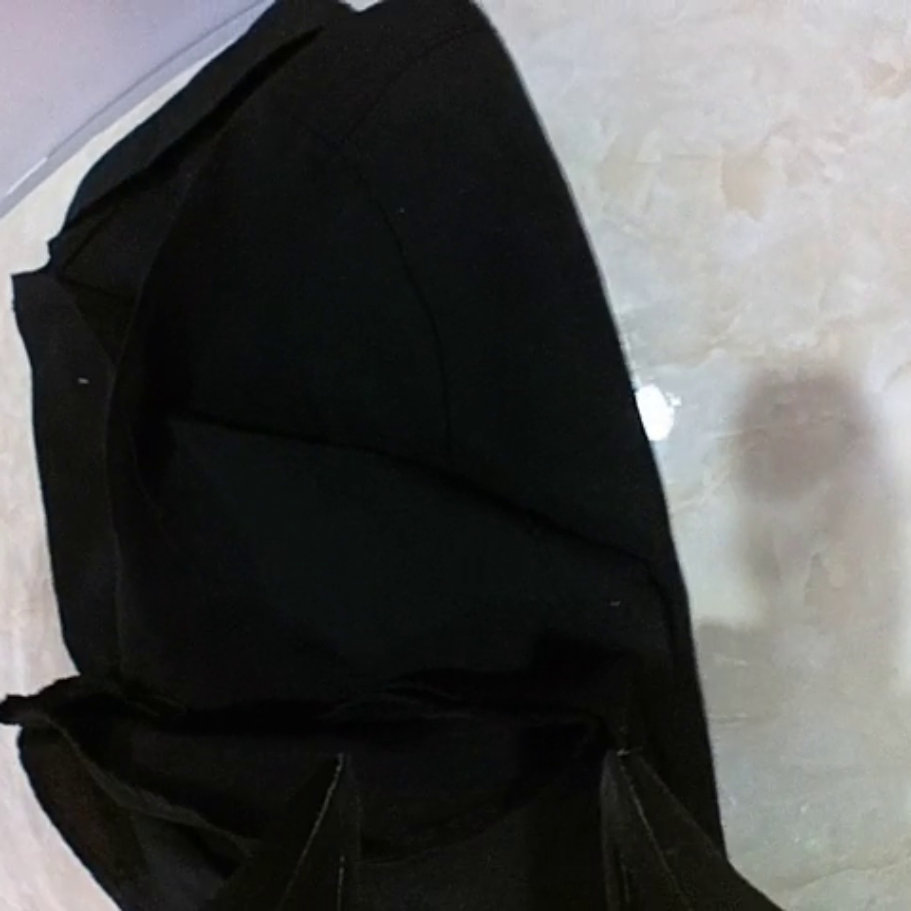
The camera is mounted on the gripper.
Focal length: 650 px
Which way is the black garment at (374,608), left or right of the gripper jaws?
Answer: left
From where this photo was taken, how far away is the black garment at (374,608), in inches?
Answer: 7.2
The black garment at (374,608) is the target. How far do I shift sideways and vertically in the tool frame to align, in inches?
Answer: left by 1.1, down by 1.2
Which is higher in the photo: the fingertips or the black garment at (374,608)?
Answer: the black garment at (374,608)
